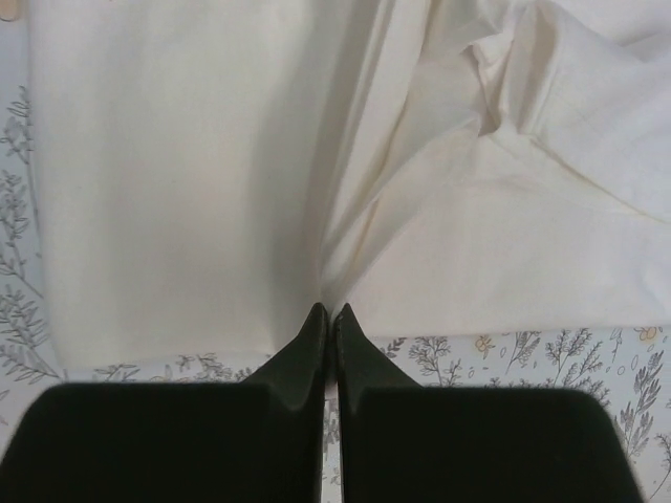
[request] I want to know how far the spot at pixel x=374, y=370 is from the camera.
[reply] I'd say 3.3in.
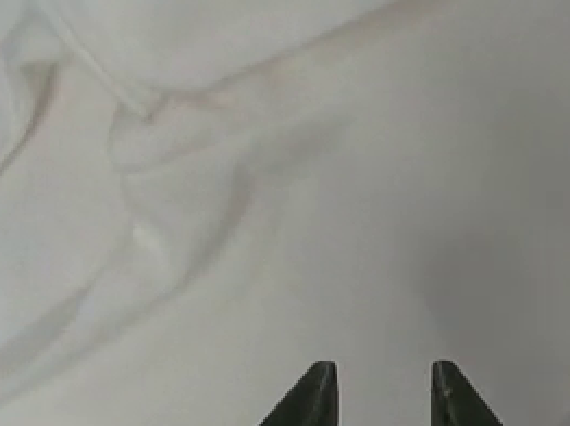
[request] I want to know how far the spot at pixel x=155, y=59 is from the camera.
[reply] I'd say 7.9in.
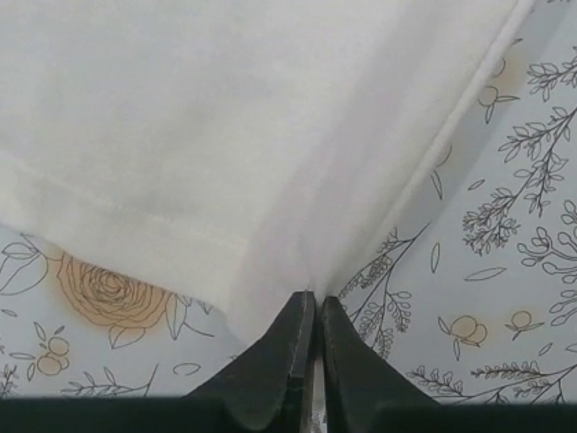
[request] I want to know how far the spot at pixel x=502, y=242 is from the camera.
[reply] I'd say 7.0in.
